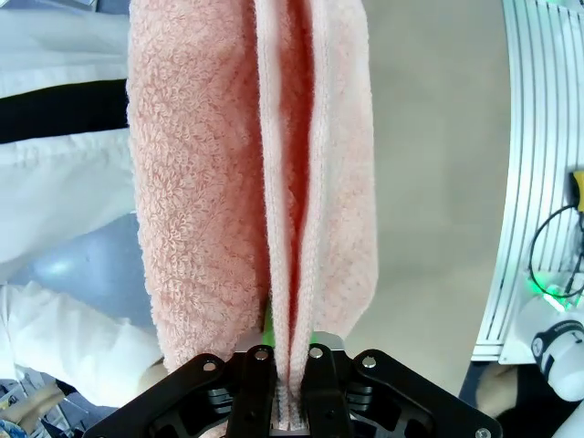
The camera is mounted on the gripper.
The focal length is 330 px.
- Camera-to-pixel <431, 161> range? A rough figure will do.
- 46cm
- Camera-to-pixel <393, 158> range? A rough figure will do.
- 47cm
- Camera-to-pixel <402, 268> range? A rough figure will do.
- 51cm
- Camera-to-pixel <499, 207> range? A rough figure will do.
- 45cm
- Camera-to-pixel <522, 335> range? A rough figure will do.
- 57cm
